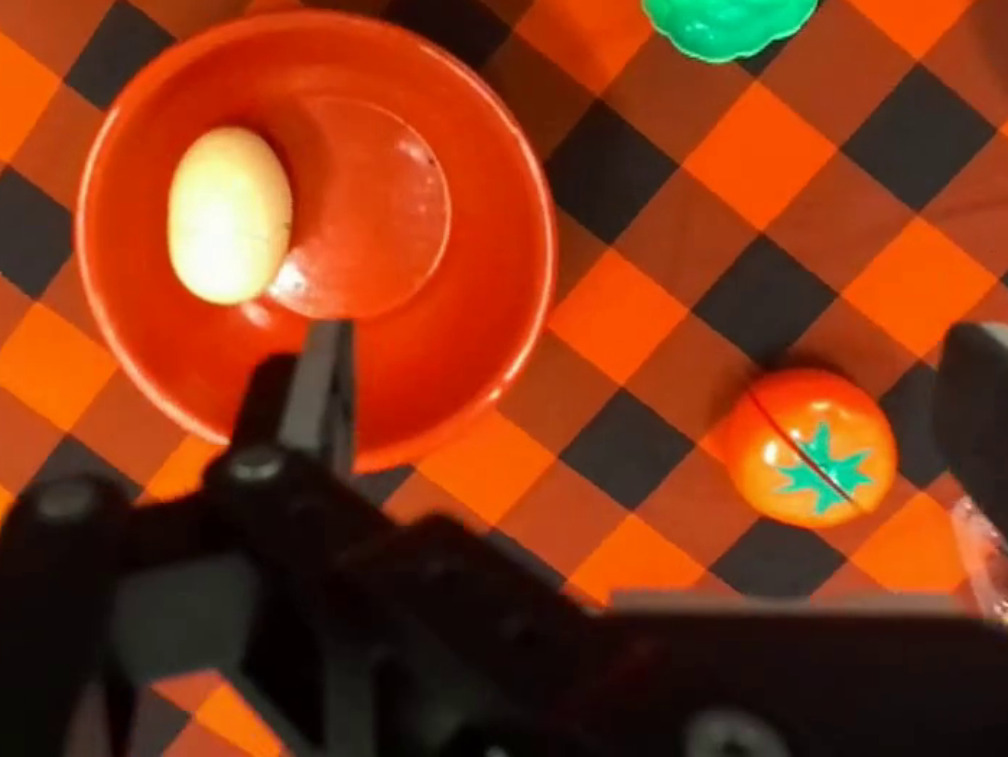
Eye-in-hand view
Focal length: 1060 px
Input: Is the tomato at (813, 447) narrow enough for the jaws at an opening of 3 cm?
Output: no
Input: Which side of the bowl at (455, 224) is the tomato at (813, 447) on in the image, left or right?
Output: right
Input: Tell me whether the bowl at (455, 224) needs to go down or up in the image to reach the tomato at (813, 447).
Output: down
